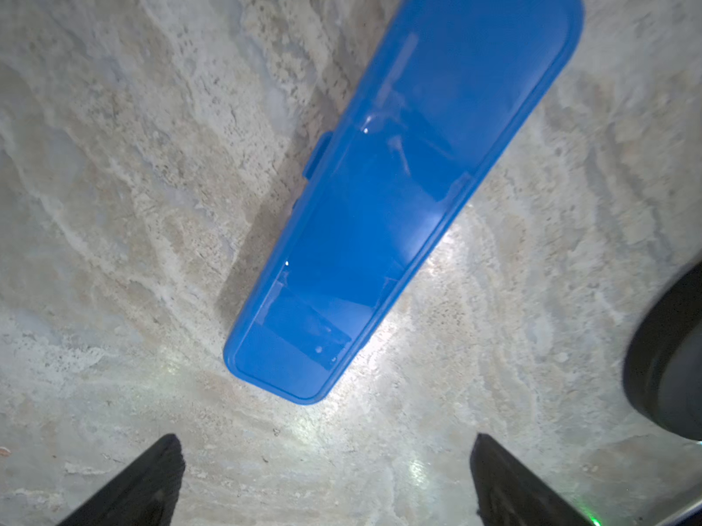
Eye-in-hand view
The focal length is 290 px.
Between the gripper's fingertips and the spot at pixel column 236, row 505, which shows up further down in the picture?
the spot at pixel column 236, row 505

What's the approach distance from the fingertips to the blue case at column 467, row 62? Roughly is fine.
48 millimetres

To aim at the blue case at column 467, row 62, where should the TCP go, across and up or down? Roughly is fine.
44 millimetres right, 103 millimetres up

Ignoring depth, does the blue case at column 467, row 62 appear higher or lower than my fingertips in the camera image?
higher

